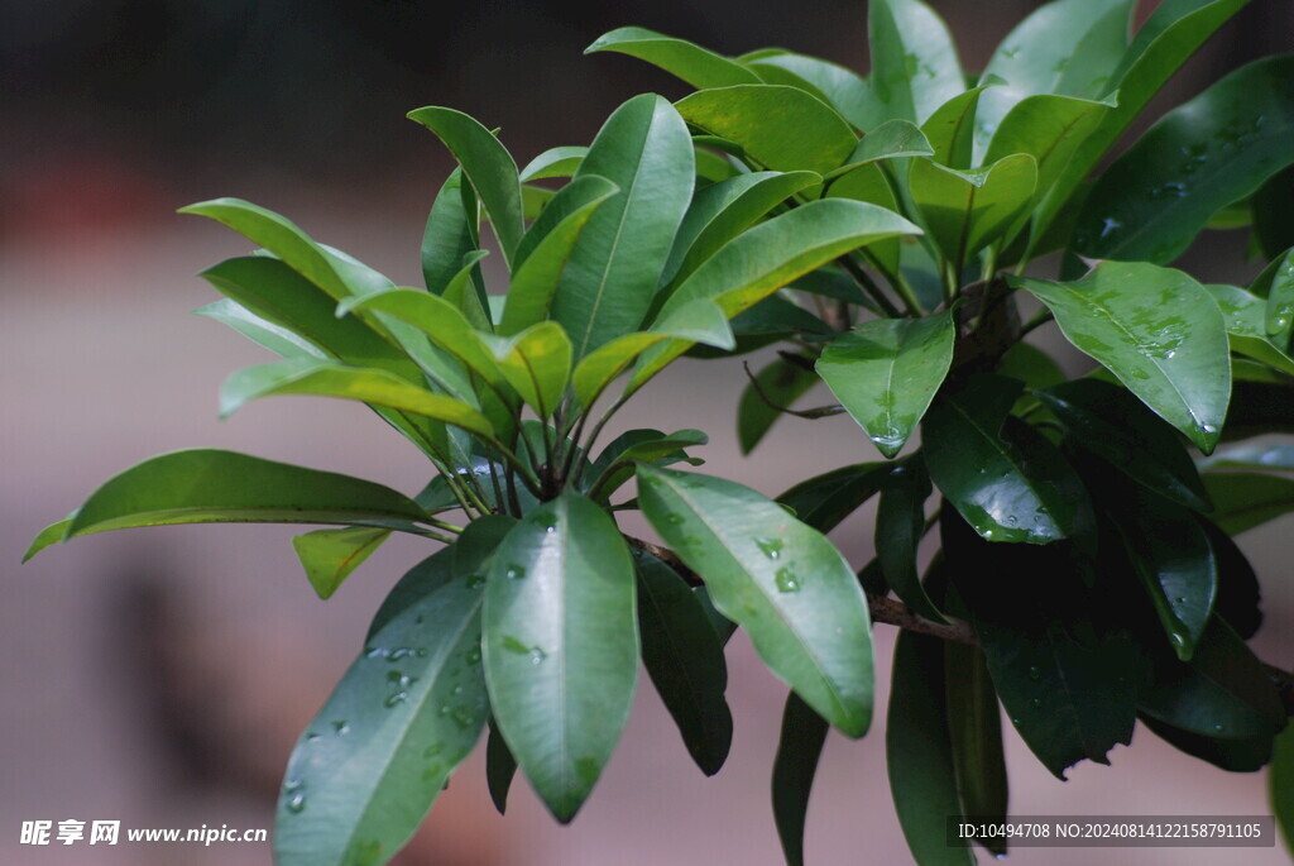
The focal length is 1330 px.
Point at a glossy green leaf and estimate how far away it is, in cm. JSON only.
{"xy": [234, 494], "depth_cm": 38.5}
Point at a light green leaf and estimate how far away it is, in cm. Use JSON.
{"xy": [560, 646], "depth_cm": 34.0}
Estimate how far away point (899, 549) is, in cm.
47.4
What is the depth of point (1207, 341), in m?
0.402
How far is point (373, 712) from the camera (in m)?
0.358
